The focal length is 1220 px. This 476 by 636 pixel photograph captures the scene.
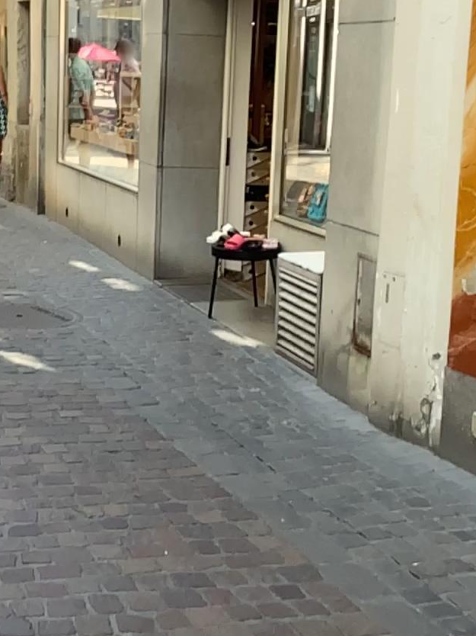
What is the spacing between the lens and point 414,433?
195 inches

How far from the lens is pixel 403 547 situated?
3.83m

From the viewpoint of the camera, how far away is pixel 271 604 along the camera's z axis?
3.35 meters

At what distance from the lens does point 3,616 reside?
3.14m
